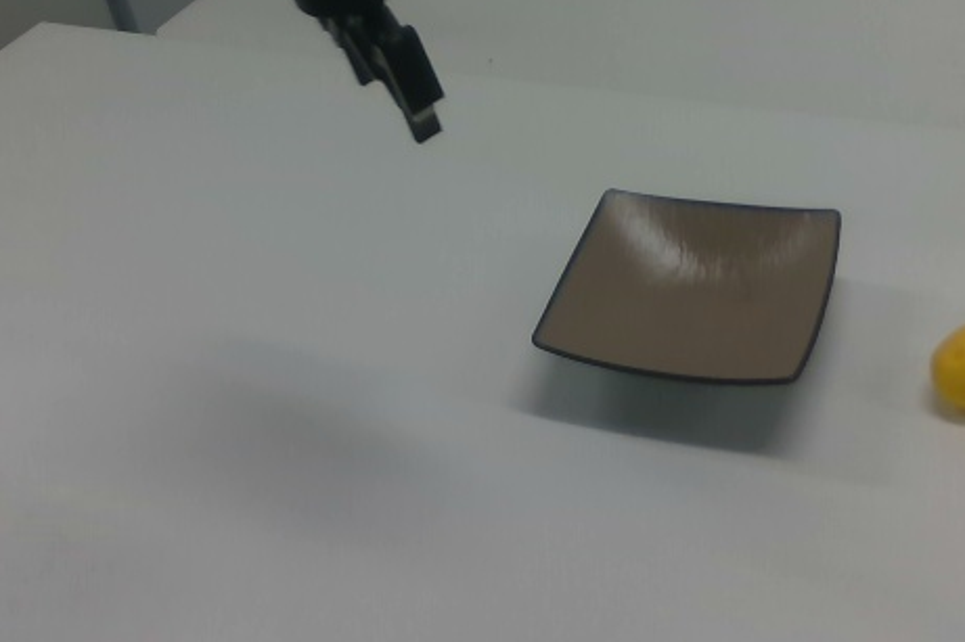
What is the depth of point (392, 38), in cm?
82.8
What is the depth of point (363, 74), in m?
0.967
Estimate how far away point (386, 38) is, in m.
0.831
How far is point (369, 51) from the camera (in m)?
0.869
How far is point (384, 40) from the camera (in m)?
0.828
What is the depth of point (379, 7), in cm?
84.4
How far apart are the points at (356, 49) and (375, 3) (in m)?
0.041
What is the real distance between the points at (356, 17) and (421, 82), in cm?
6.4
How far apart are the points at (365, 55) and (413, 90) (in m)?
0.041
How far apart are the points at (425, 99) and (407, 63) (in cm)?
2.9
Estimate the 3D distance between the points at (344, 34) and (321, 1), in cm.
4.1
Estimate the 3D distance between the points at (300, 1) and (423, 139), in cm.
13.3
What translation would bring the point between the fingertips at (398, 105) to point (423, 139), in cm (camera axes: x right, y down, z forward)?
2.0, 2.5, -4.5
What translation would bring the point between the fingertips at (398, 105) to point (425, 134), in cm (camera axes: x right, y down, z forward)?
2.1, 2.2, -4.8
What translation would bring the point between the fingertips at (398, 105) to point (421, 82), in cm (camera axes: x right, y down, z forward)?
1.9, -1.4, -6.9
